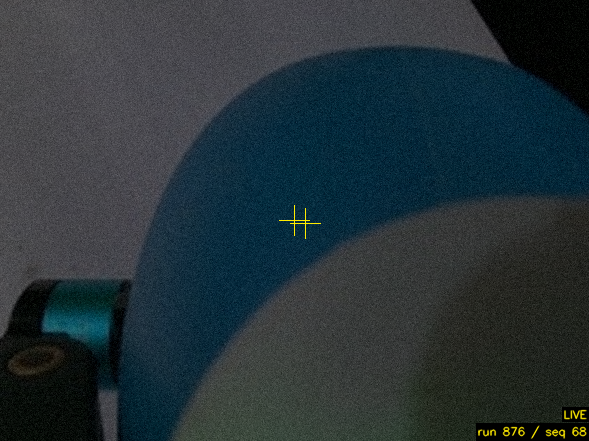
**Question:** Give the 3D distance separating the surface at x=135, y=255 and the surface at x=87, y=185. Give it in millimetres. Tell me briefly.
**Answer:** My estimate is 30 mm.

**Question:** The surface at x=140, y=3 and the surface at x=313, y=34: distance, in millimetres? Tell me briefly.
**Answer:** I'd say 63 mm.

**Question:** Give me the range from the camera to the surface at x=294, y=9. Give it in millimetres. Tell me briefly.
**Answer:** Roughly 220 mm.

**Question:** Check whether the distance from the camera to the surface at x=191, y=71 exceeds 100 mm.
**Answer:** Yep

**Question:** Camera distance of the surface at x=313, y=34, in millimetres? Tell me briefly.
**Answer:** Looks like 219 mm.

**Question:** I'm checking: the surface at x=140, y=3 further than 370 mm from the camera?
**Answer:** Nope

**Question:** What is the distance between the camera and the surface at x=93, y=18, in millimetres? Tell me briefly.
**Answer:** Depth: 221 mm.

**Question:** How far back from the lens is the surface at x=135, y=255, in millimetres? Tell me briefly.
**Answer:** Around 213 mm.

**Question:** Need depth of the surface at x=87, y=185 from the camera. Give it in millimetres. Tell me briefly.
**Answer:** 215 mm or so.

